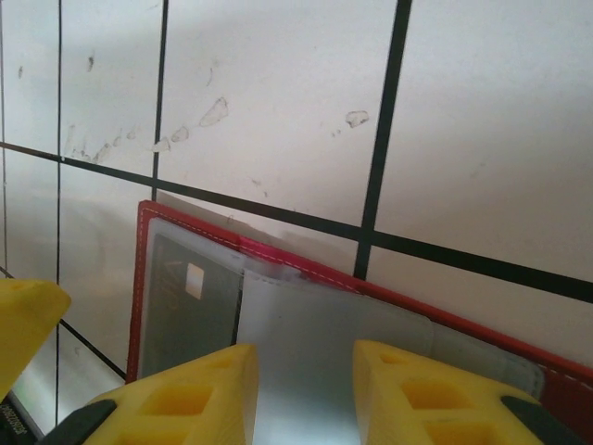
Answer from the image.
Measure how far the spot at pixel <447, 106> and the spot at pixel <44, 102> are from each other. In cm, please. Leave out the unit. Answer: 23.8
Measure the spot at pixel <269, 251> to the spot at pixel <256, 182>, straight line. In cm, please. Leave out the unit. Answer: 2.3
Find the depth of the spot at pixel <44, 102>. In cm, please. Leave out the unit. Answer: 22.0
Tell me how far into the scene the spot at pixel <511, 57> sits, measured from the camera. In cm, please. Leave out the unit. Answer: 7.5
Which object has the greater depth, the spot at pixel <256, 182> or the spot at pixel <420, 194>? Answer: spot at pixel <256, 182>
Between the spot at pixel <447, 106> and the spot at pixel <242, 326>, which is further from where the shot was taken? Answer: spot at pixel <242, 326>
What depth would a depth sensor at the camera report for the spot at pixel <269, 251>? In cm, please. Leave out the unit. Answer: 11.4
Estimate how far the spot at pixel <420, 194> lies from the spot at pixel <511, 57> in the physical scene. In cm, please. Leave out the unit. Answer: 3.4
